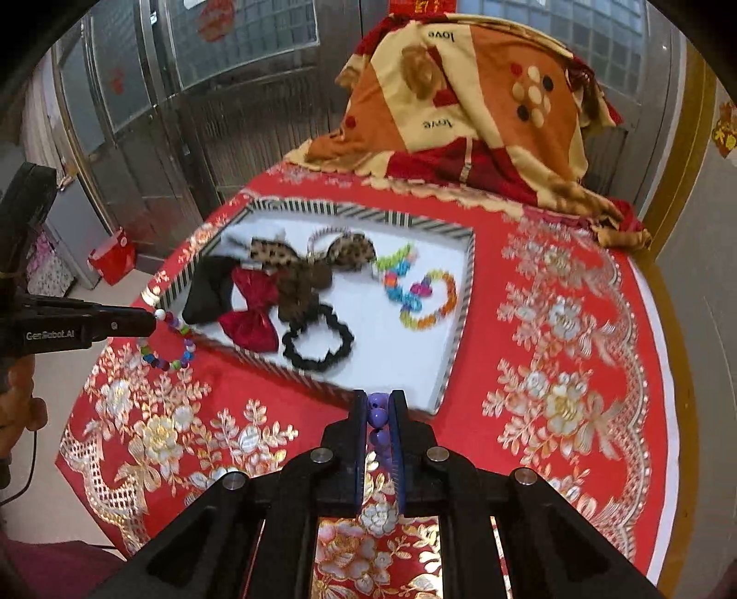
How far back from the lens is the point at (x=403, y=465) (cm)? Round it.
7 centimetres.
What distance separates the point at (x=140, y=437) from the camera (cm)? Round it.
21 centimetres.
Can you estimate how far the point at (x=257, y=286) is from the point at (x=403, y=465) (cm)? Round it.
26 centimetres.
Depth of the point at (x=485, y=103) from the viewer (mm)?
385 millimetres.
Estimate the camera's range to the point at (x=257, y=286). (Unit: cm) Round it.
28 centimetres.
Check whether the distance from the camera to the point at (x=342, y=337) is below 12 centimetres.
No.
